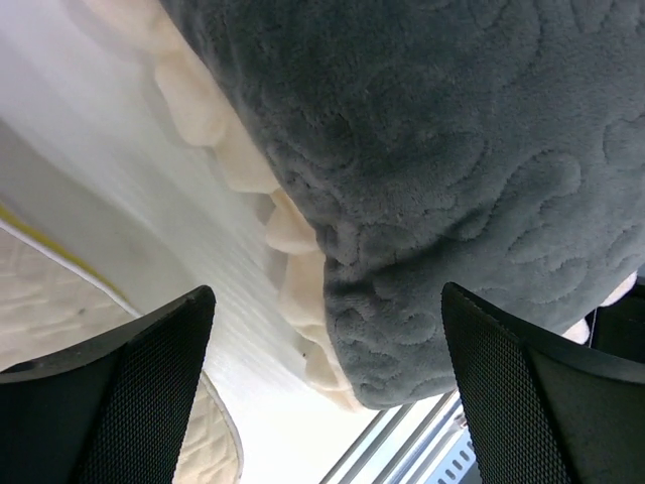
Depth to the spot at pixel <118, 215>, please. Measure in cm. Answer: 22.8 cm.
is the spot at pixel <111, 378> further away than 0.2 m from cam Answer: No.
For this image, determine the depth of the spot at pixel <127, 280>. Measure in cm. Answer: 23.5 cm.
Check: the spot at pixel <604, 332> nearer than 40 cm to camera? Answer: Yes.
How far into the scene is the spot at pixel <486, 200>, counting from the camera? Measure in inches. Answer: 5.7 in.
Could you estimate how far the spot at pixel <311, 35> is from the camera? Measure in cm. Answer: 13.2 cm.
